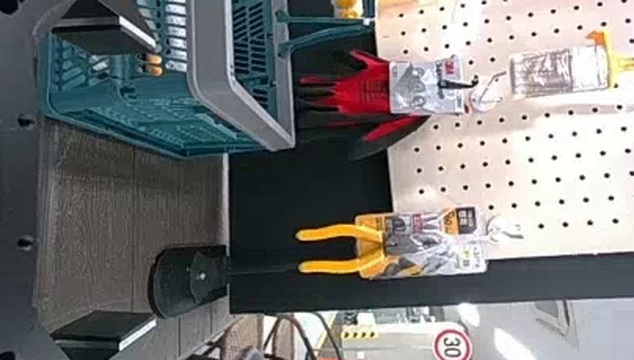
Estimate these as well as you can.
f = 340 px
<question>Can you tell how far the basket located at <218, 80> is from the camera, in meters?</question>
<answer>~0.216 m</answer>
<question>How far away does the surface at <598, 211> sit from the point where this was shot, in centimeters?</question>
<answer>~42.5 cm</answer>
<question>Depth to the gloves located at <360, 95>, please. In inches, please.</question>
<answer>~17.2 in</answer>
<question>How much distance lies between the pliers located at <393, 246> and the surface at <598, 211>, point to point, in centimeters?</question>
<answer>~28.7 cm</answer>
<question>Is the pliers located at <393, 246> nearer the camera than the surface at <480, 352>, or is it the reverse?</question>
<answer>the pliers located at <393, 246></answer>
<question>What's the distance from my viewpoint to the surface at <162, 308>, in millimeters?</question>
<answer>~371 mm</answer>
